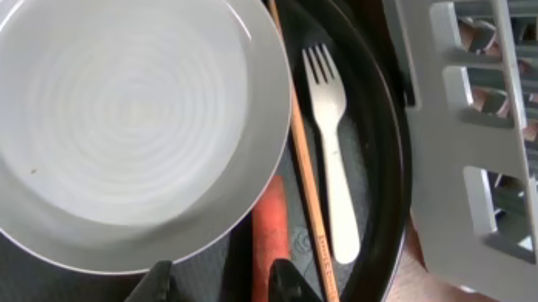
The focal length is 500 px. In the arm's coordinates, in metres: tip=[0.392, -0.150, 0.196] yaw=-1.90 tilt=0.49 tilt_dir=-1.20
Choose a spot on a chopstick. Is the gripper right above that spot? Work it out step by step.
Chopstick: at (324, 259)
Where the gripper would land: (89, 119)
Gap right in the picture ~ 0.160 m
Gap up in the picture ~ -0.110 m
Picture right, in the arm's axes = (cos(yaw), sin(yaw)) = (cos(-1.90), sin(-1.90)) = (-0.323, -0.946)
Picture up, in the arm's axes = (-sin(yaw), cos(yaw)) = (0.946, -0.323)
Move = gap right * picture right + gap up * picture up = 0.160 * (-0.323, -0.946) + (-0.110) * (0.946, -0.323) = (-0.156, -0.116) m
Target = tip + move = (0.392, -0.150) + (-0.156, -0.116) = (0.236, -0.266) m
Length of the move = sqrt((-0.156)**2 + (-0.116)**2) = 0.194 m
Lined up (within 0.02 m)? 0.194 >= 0.02, so no
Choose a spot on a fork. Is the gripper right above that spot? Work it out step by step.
Fork: at (327, 94)
Where the gripper would land: (89, 119)
Gap right in the picture ~ 0.151 m
Gap up in the picture ~ 0.009 m
Picture right, in the arm's axes = (cos(yaw), sin(yaw)) = (cos(-1.90), sin(-1.90)) = (-0.323, -0.946)
Picture up, in the arm's axes = (-sin(yaw), cos(yaw)) = (0.946, -0.323)
Move = gap right * picture right + gap up * picture up = 0.151 * (-0.323, -0.946) + 0.009 * (0.946, -0.323) = (-0.040, -0.146) m
Target = tip + move = (0.392, -0.150) + (-0.040, -0.146) = (0.352, -0.296) m
Length of the move = sqrt((-0.040)**2 + (-0.146)**2) = 0.151 m
Lined up (within 0.02 m)? 0.151 >= 0.02, so no
